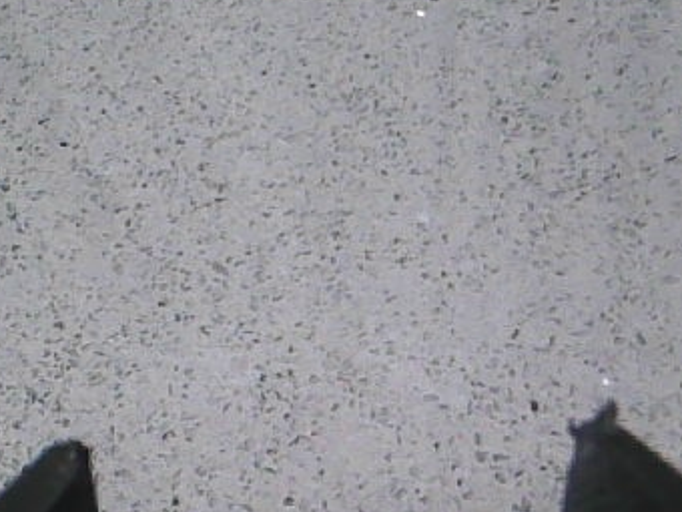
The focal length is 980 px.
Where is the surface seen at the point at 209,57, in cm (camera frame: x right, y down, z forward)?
(-4.6, -7.0, 34.3)

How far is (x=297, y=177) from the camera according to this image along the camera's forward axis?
0.31 metres

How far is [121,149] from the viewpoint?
0.33 meters

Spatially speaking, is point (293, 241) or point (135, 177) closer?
point (293, 241)

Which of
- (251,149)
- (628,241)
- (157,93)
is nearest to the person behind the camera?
(628,241)

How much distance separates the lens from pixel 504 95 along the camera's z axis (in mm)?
311

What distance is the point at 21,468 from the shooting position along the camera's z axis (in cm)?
27.2

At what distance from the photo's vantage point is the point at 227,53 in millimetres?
343

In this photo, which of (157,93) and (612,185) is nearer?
(612,185)

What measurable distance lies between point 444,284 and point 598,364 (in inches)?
1.88

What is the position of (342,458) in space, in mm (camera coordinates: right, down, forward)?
(0, 53, 257)

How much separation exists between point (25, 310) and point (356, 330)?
0.10m

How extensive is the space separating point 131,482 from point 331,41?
0.16 metres

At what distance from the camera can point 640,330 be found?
26.1 centimetres

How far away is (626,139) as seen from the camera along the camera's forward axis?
29.3 cm

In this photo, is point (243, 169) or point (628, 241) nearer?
point (628, 241)

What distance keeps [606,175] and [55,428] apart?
0.17 m

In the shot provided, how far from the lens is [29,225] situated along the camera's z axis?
1.040 ft

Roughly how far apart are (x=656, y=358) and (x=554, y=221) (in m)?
0.05

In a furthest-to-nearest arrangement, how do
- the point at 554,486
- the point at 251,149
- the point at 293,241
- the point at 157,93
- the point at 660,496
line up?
the point at 157,93
the point at 251,149
the point at 293,241
the point at 554,486
the point at 660,496

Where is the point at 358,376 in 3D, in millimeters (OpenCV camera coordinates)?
(5, 33, 268)

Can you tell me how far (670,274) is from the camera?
26.8cm

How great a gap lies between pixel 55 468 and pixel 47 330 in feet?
0.65
